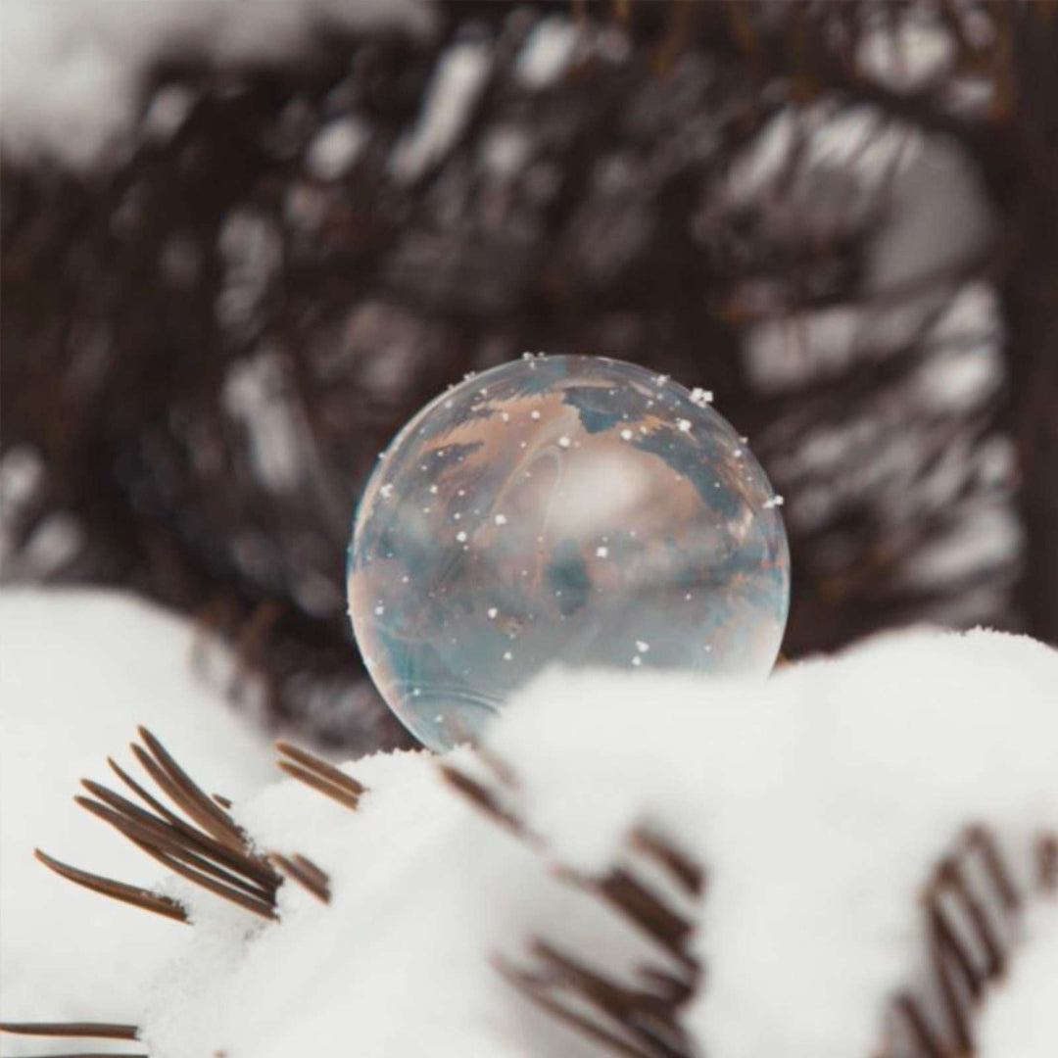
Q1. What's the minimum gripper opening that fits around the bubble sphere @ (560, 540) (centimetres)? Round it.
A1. 4

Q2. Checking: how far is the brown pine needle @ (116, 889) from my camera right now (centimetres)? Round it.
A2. 22

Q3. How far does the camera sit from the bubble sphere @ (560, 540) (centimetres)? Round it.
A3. 24

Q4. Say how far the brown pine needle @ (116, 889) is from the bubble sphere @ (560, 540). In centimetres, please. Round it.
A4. 6

